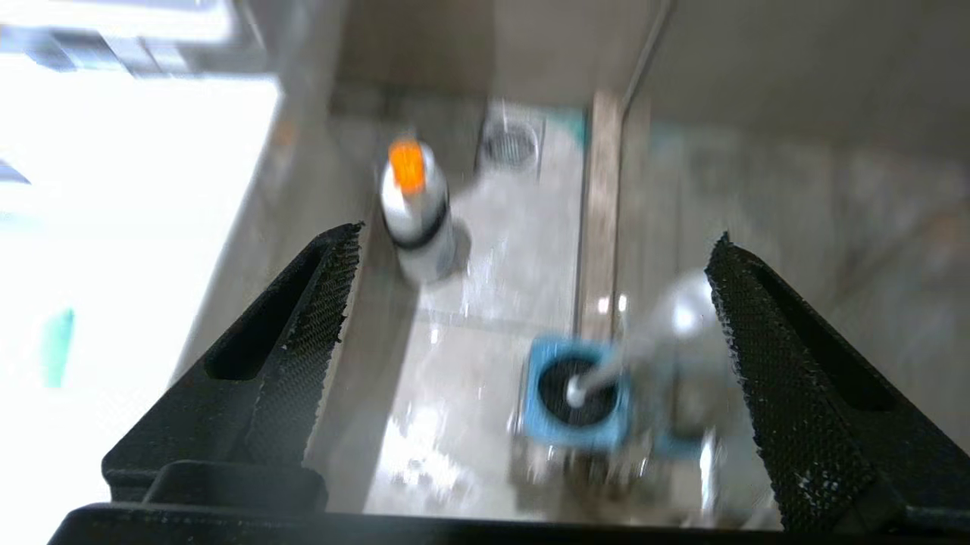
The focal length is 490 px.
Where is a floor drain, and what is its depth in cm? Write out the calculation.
Pixel: (510, 138)
Opposite edges: (483, 144), (536, 148)
Span in the image = sqrt((536 - 483)^2 + (148 - 144)^2) = 53 px
Real span ≈ 8.1 cm
Depth = focal length * real span / span in the image = 490 * 8.1 / 53 = 74.9 cm
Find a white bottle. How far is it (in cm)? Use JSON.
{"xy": [412, 180], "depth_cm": 43.3}
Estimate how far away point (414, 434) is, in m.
0.618
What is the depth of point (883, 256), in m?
0.711
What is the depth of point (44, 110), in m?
0.284
